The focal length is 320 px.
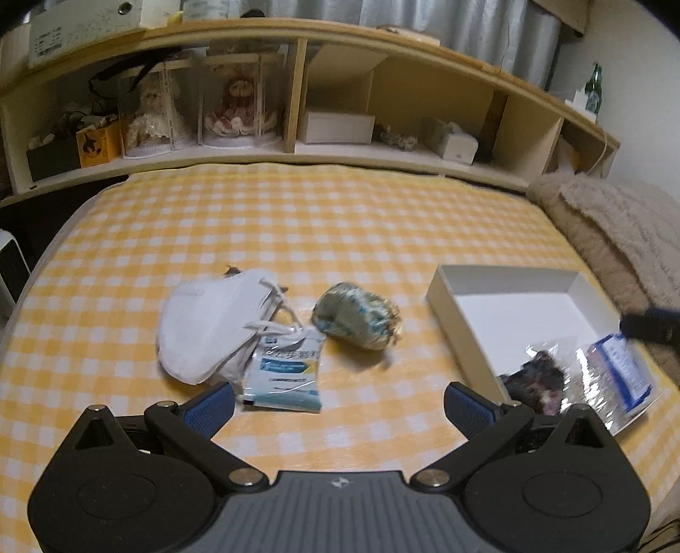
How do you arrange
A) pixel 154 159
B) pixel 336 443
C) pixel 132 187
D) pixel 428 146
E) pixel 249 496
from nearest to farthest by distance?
pixel 249 496, pixel 336 443, pixel 132 187, pixel 154 159, pixel 428 146

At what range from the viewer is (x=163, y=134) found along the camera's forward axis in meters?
0.539

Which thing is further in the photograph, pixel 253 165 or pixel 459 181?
pixel 459 181

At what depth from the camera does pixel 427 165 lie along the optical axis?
680 mm

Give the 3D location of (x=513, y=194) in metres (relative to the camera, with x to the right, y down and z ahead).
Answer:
(0.492, -0.328, 0.757)

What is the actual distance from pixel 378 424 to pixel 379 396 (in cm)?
3.0

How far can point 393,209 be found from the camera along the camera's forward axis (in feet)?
1.754

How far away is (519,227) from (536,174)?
0.309m

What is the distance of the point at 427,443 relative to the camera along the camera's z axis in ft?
0.883

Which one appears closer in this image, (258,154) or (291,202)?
(291,202)

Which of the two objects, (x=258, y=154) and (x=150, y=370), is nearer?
(x=150, y=370)

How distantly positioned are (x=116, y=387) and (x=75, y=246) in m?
0.259

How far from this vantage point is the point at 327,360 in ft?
1.049

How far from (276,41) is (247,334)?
58.1 centimetres

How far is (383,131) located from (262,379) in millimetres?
738

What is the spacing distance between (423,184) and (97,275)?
0.626 m

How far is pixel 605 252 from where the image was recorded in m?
0.526

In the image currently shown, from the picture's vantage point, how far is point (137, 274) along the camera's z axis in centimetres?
33.2

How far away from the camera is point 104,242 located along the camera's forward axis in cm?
35.5

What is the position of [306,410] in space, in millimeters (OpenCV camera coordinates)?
(-29, 88, 272)

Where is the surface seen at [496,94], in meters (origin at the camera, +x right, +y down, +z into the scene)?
(0.509, -0.700, 0.756)

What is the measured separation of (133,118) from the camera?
0.498m

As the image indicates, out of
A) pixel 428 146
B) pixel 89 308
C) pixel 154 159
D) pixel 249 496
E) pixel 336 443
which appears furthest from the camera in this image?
pixel 428 146
